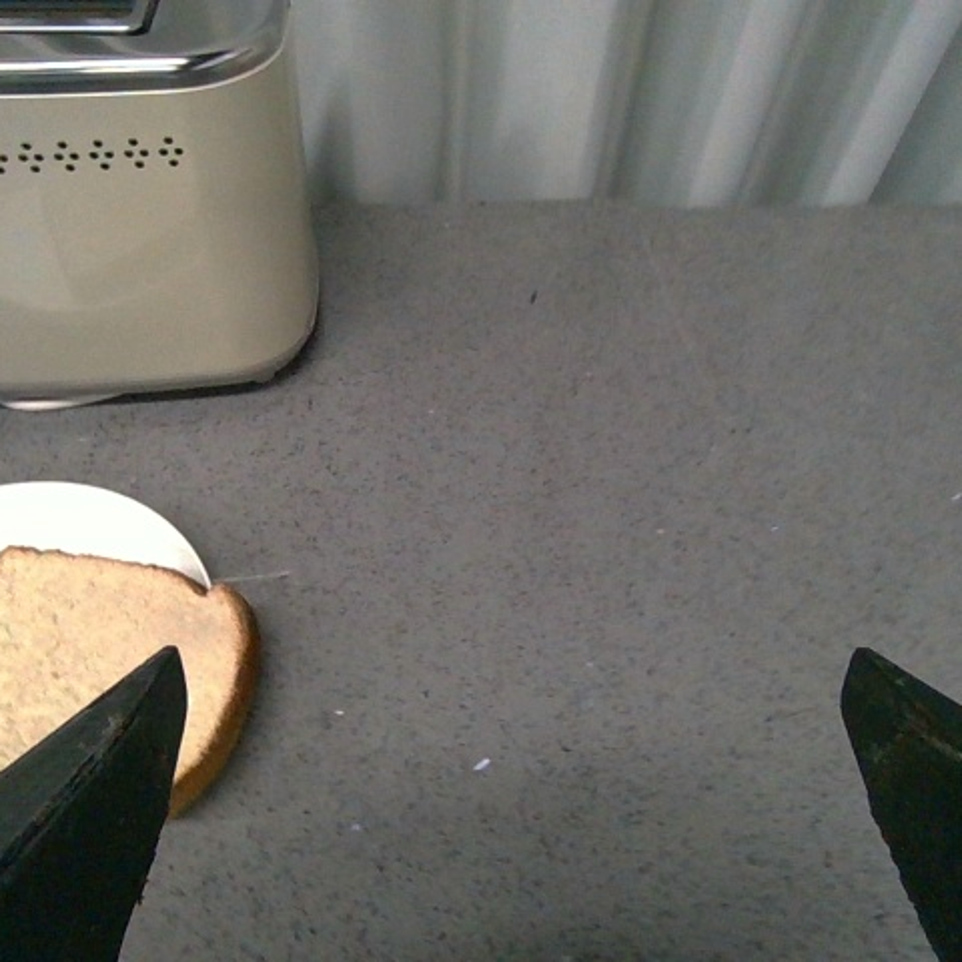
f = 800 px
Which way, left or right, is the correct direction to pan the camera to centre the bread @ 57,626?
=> Left.
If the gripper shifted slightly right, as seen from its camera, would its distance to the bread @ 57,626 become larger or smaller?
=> Larger.
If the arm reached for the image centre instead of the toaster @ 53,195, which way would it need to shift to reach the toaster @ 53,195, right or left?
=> Left.
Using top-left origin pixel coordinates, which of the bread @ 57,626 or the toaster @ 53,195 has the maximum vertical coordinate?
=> The bread.
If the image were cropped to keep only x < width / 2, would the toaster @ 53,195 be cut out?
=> No.
